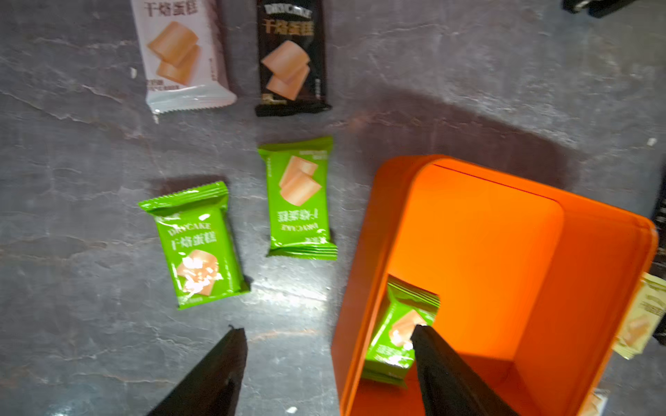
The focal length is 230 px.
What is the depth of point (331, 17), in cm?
16.3
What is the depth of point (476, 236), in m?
0.20
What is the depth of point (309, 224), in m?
0.17
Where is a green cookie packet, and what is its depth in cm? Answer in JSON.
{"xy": [410, 306], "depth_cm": 19.0}
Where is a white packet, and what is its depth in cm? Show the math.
Location: (177, 26)
Endpoints: (142, 58), (221, 46)
Size in the image = sqrt((221 - 142)^2 + (58 - 46)^2) = 80 px
Actual size: about 4.7 cm
Distance = focal length * actual size / size in the image = 230 * 4.7 / 80 = 13.5 cm
